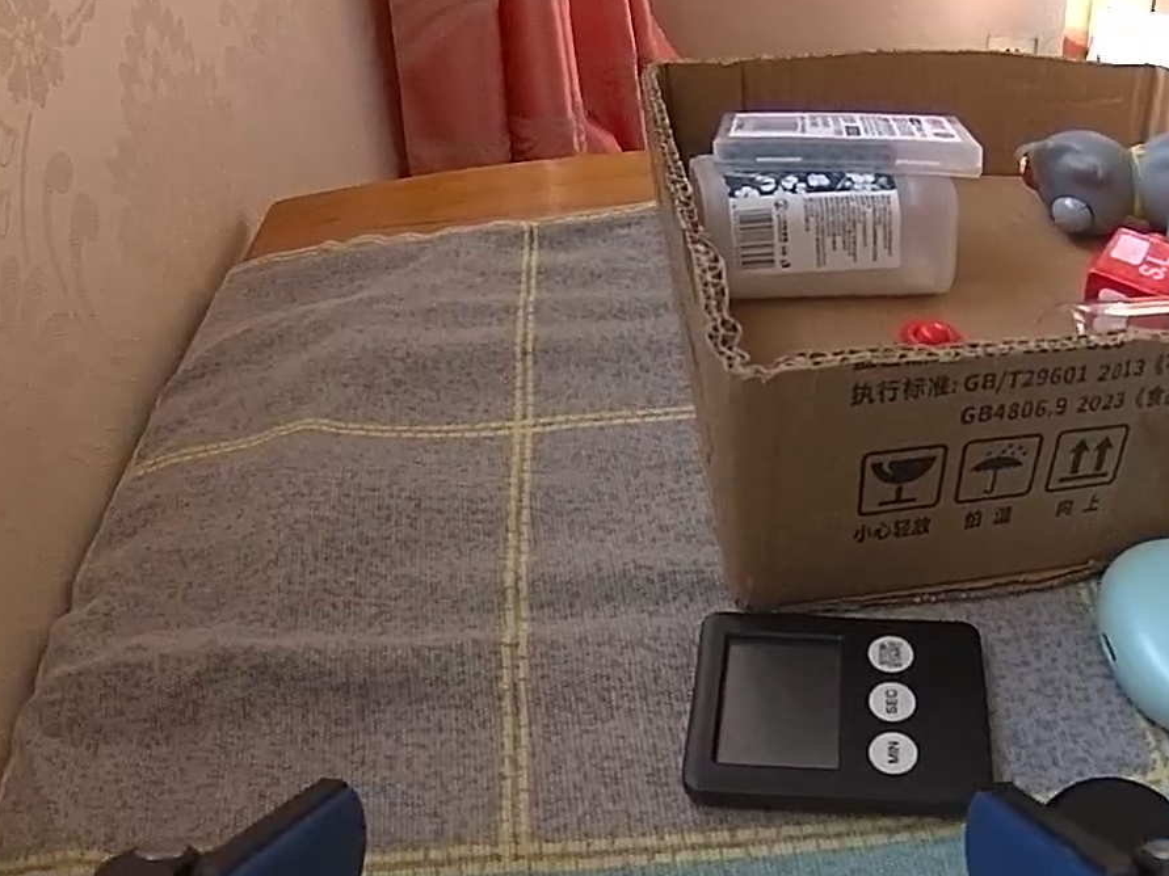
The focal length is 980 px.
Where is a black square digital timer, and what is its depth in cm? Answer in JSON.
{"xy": [811, 712], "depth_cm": 22.0}
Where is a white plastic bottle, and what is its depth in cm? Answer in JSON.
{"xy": [790, 234], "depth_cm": 29.6}
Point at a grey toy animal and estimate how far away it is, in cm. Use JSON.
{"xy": [1096, 185], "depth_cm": 33.7}
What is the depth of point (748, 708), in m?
0.222
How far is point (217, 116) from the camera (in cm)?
41.8
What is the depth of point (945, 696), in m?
0.219
